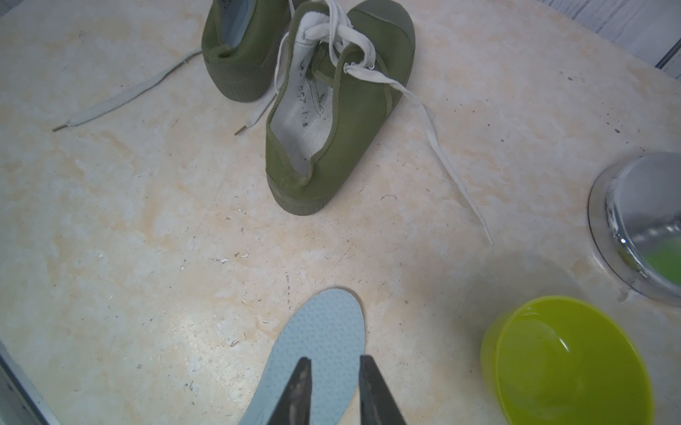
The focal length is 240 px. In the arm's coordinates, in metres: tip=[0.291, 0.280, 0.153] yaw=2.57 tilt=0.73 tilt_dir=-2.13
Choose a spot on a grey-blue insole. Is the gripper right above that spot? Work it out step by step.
Grey-blue insole: pixel (322, 334)
Going straight down, the gripper lands at: (340, 322)
Offset right in the image ≈ -0.017 m
Offset up in the image ≈ -0.009 m
Image right, in the arm's axes = (cos(yaw), sin(yaw)) = (cos(2.57), sin(2.57)) = (-0.841, 0.541)
Image up, in the arm's axes = (-sin(yaw), cos(yaw)) = (-0.541, -0.841)
Move = offset right · image right + offset up · image up = -0.017 · (-0.841, 0.541) + (-0.009) · (-0.541, -0.841) = (0.019, -0.002) m
Target = tip + move = (0.291, 0.280) + (0.019, -0.002) = (0.310, 0.278) m
Length of the move = √(0.019² + (-0.002)²) = 0.019 m
Lined up (within 0.02 m)? 0.019 < 0.02, so yes
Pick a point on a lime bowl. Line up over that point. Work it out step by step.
Lime bowl: pixel (561, 362)
Going straight down, the gripper lands at: (340, 322)
Offset right in the image ≈ 0.198 m
Offset up in the image ≈ -0.029 m
Image right, in the arm's axes = (cos(yaw), sin(yaw)) = (cos(2.57), sin(2.57)) = (-0.841, 0.541)
Image up, in the arm's axes = (-sin(yaw), cos(yaw)) = (-0.541, -0.841)
Move = offset right · image right + offset up · image up = 0.198 · (-0.841, 0.541) + (-0.029) · (-0.541, -0.841) = (-0.151, 0.132) m
Target = tip + move = (0.291, 0.280) + (-0.151, 0.132) = (0.140, 0.412) m
Length of the move = √((-0.151)² + 0.132²) = 0.201 m
Lined up to begin with (within 0.02 m)? 0.201 ≥ 0.02, so no
